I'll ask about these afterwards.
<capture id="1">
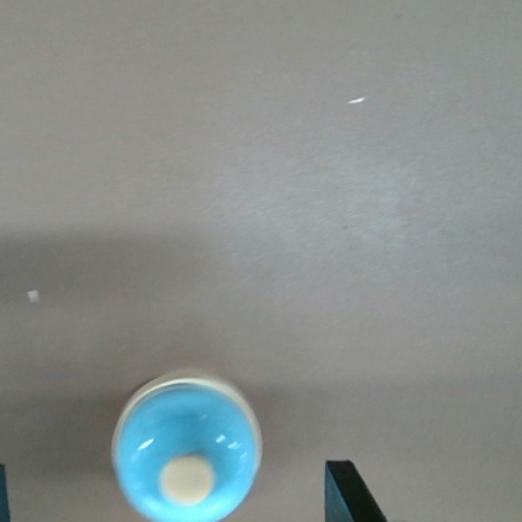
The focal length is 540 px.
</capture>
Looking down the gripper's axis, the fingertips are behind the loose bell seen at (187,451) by 4 cm.
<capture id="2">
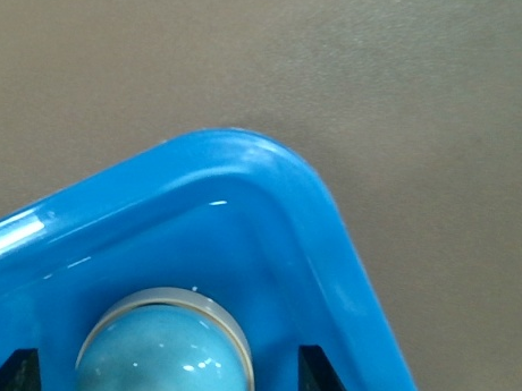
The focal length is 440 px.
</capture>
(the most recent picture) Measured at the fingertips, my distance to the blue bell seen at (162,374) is 4 cm.
